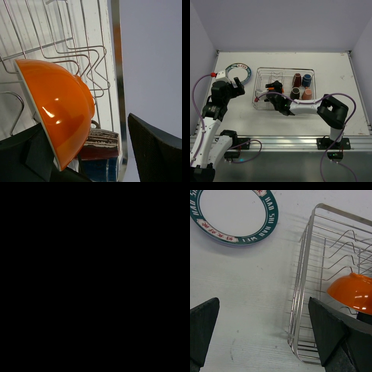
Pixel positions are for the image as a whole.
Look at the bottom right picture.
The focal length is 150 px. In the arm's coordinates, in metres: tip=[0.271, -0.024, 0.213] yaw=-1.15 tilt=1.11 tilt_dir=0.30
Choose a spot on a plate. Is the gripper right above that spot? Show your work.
Plate: at (231, 215)
Where the gripper would land: (245, 316)
Gap right in the picture ≈ -0.044 m
Gap up in the picture ≈ 0.222 m
Picture right, in the arm's axes = (cos(yaw), sin(yaw)) = (cos(-1.15), sin(-1.15)) = (0.408, -0.913)
Picture up, in the arm's axes = (-sin(yaw), cos(yaw)) = (0.913, 0.408)
Move = gap right · picture right + gap up · picture up = -0.044 · (0.408, -0.913) + 0.222 · (0.913, 0.408) = (0.185, 0.131) m
Target = tip + move = (0.271, -0.024) + (0.185, 0.131) = (0.456, 0.107) m
Distance to move = √(0.185² + 0.131²) = 0.227 m
Lined up (within 0.02 m)? 0.227 ≥ 0.02, so no
